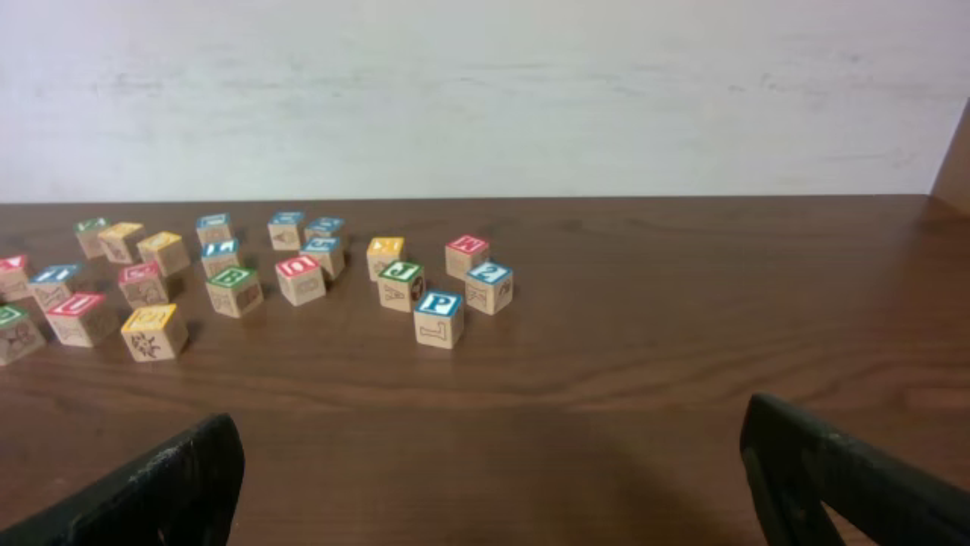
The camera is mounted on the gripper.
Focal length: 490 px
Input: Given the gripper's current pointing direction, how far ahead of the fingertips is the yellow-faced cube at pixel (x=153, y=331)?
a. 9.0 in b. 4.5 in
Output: a.
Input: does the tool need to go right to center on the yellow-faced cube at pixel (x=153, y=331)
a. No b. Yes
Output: a.
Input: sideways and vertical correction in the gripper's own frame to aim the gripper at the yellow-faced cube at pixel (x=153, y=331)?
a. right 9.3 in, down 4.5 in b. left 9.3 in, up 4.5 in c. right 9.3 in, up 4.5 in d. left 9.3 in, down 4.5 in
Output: d.
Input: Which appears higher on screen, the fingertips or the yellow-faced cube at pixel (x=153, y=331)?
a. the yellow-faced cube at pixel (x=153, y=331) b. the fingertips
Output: a.
